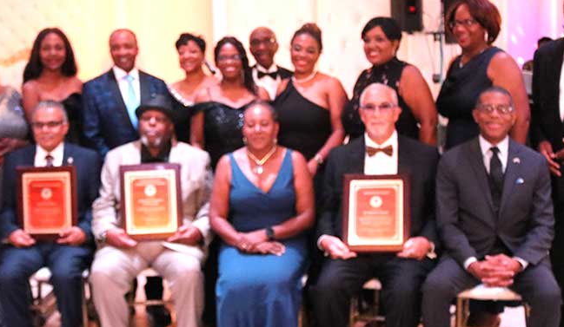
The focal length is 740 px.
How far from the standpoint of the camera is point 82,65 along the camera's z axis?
921 centimetres

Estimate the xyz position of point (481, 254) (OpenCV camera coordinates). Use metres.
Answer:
(0.88, 0.40, 3.30)

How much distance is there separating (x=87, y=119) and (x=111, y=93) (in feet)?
0.65

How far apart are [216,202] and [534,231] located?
1.47 metres

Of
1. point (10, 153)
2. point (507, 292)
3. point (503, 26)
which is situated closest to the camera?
point (507, 292)

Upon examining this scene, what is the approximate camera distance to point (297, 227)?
356 centimetres

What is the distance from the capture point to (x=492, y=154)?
3.34 meters

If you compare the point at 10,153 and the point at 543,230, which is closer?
the point at 543,230

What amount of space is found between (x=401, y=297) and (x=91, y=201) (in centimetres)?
170

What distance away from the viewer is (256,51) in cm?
428

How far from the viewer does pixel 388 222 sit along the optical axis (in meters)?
3.39

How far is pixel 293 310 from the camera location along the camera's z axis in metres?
3.33

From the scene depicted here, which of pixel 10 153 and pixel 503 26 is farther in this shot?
pixel 503 26

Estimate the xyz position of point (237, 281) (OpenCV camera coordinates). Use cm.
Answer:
(-20, 53, 331)

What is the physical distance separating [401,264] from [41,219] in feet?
5.97

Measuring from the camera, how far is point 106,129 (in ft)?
13.3

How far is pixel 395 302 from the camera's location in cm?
326

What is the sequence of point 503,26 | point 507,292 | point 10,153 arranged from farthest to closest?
1. point 503,26
2. point 10,153
3. point 507,292

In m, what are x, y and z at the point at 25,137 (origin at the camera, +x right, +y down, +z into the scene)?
(-1.38, -0.14, 4.00)

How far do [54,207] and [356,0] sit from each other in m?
5.94

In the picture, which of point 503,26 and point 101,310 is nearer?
point 101,310

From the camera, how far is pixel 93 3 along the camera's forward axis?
9.12 m

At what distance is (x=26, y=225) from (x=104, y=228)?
1.34 feet
